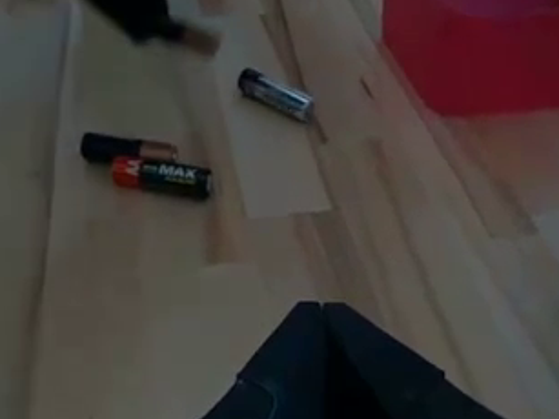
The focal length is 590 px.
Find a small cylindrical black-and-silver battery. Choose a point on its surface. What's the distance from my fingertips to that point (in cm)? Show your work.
Where the fingertips would meet: pixel (322, 329), depth ≈ 10.9 cm
Small cylindrical black-and-silver battery: pixel (284, 99), depth ≈ 33.7 cm
Ahead = object depth - fingertip depth = 33.7 - 10.9 = 22.8 cm
Right of the fingertips ≈ 0.1 cm
Down from the fingertips ≈ -9.2 cm
Total distance = sqrt(ahead^2 + right^2 + down^2) = sqrt(22.8^2 + 0.1^2 + (-9.2)^2) = 24.6 cm
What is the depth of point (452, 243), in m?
0.275
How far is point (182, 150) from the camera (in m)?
0.317
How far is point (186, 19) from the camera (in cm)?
41.9
